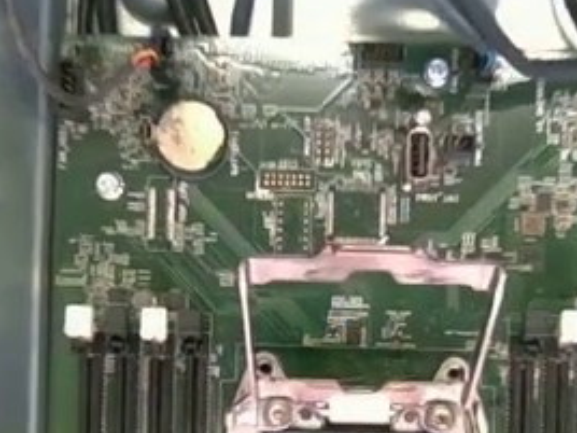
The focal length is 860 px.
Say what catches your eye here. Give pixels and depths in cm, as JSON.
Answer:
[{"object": "cpu cover", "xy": [377, 259], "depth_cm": 24.9}, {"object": "coin battery", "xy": [190, 130], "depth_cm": 25.0}]

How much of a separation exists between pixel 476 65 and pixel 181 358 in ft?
0.38

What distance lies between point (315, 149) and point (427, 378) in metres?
0.07

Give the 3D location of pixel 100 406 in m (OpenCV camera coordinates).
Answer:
(-0.055, 0.055, 0.245)

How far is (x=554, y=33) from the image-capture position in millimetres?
270

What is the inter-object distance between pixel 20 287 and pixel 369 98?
0.11 m

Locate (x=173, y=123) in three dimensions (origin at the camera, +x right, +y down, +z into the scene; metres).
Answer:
(-0.033, -0.026, 0.250)

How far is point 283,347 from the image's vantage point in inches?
9.73

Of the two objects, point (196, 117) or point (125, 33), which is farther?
point (125, 33)

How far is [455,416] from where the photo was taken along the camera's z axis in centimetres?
23.7

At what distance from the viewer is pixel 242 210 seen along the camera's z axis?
253mm

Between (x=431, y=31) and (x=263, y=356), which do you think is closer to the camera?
(x=263, y=356)

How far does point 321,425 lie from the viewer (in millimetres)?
242

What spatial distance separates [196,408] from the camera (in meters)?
0.24

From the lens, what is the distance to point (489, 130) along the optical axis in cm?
25.4

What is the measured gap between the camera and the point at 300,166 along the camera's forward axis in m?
0.25

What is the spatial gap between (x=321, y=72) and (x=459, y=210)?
0.06 m
